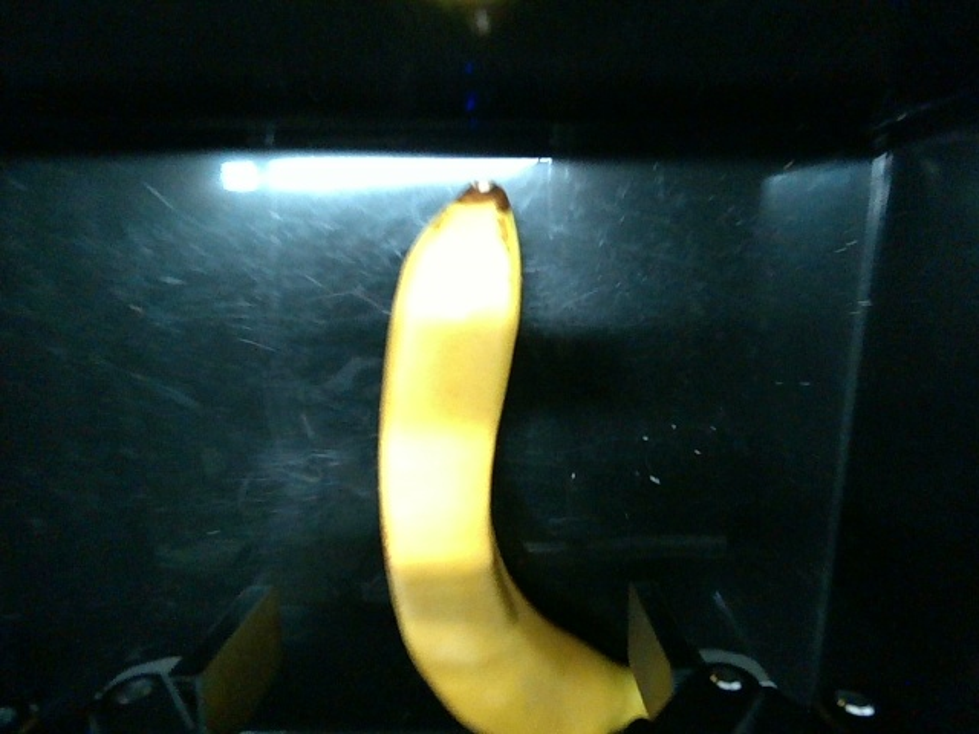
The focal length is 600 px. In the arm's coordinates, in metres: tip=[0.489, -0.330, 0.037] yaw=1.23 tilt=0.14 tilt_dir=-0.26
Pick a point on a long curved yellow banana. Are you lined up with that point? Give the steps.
Long curved yellow banana: at (447, 490)
Going straight down, the gripper lands at: (458, 582)
Offset right in the image ≈ -0.001 m
Offset up in the image ≈ 0.028 m
Image right, in the arm's axes = (cos(yaw), sin(yaw)) = (cos(1.23), sin(1.23)) = (0.334, 0.942)
Image up, in the arm's axes = (-sin(yaw), cos(yaw)) = (-0.942, 0.334)
Move = offset right · image right + offset up · image up = -0.001 · (0.334, 0.942) + 0.028 · (-0.942, 0.334) = (-0.027, 0.008) m
New position = tip + move = (0.489, -0.330) + (-0.027, 0.008) = (0.462, -0.322) m
Length of the move = √((-0.027)² + 0.008²) = 0.028 m
Lined up (within 0.02 m)? 0.028 ≥ 0.02, so no
